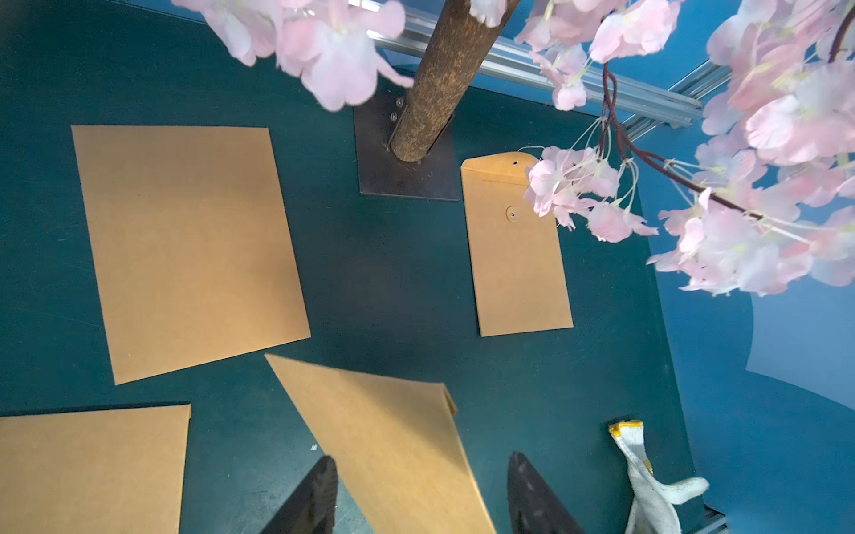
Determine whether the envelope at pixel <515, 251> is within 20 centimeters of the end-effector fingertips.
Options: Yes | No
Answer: No
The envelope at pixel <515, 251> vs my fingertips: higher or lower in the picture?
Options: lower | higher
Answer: higher
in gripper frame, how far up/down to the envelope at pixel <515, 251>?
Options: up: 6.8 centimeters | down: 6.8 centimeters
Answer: down: 6.8 centimeters
